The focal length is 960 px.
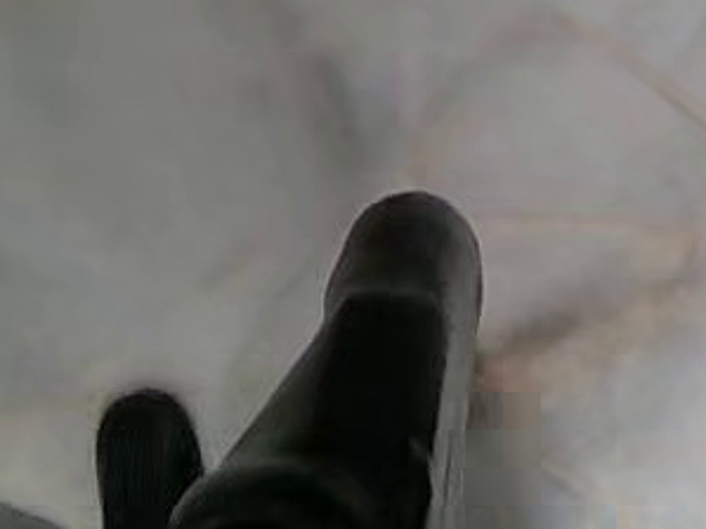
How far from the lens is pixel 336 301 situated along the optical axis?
81 millimetres

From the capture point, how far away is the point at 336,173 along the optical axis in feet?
2.056

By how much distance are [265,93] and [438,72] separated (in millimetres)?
116

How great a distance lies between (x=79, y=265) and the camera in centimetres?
66.3

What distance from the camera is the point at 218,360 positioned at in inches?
25.51

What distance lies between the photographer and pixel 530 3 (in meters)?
0.595

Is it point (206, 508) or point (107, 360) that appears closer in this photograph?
point (206, 508)

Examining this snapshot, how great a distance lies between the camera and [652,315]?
59.0 centimetres

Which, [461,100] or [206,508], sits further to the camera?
[461,100]

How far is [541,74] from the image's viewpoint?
0.595 meters

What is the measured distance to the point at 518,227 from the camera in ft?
1.987

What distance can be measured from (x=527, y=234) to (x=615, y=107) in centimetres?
9.9

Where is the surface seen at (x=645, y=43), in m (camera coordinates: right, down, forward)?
(0.187, -0.140, 0.581)

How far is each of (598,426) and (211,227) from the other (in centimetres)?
28.1

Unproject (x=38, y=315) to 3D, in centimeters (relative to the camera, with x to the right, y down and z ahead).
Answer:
(-20.6, 3.2, 66.9)

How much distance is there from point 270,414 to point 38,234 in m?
0.630

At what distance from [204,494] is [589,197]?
0.553 metres

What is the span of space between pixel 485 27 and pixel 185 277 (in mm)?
257

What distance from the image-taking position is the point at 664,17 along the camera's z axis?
22.74 inches

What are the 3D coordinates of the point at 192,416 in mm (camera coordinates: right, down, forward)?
(-101, 97, 645)

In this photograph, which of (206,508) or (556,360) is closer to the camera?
(206,508)
